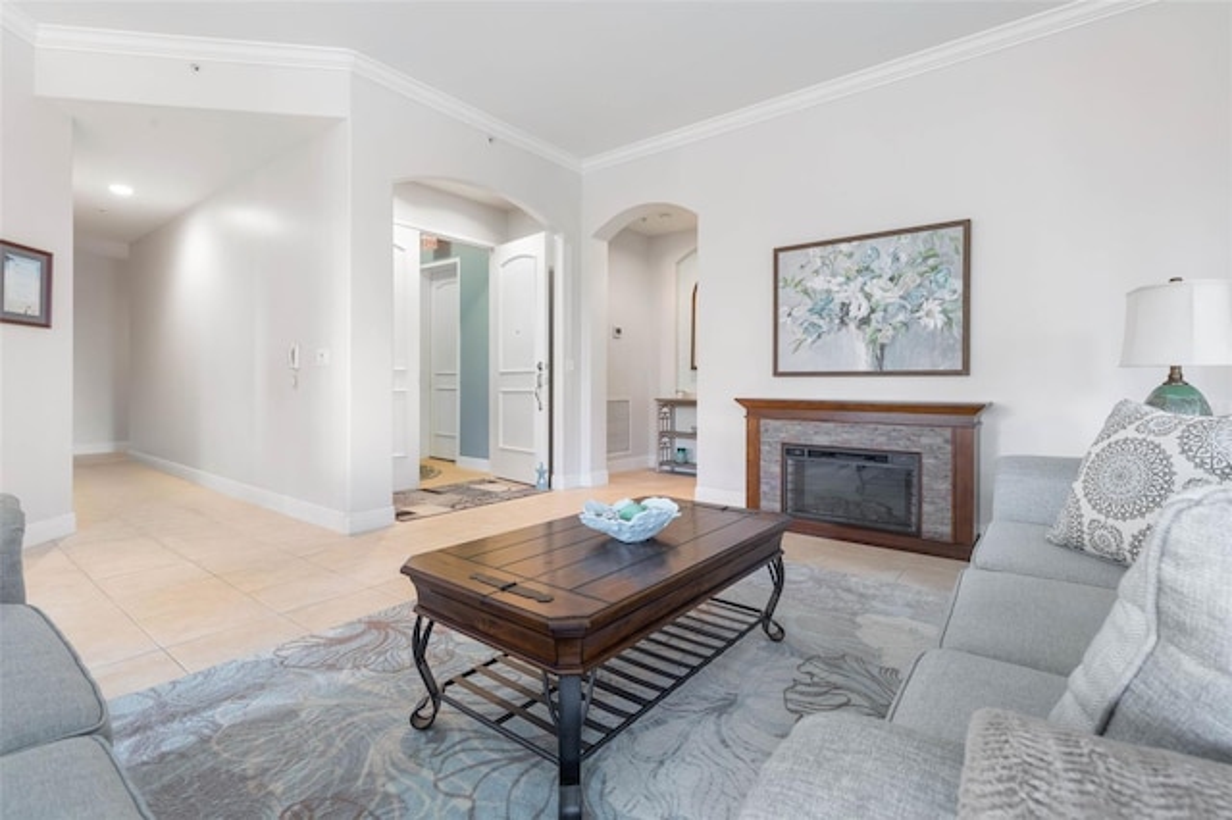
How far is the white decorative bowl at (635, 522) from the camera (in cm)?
178.8
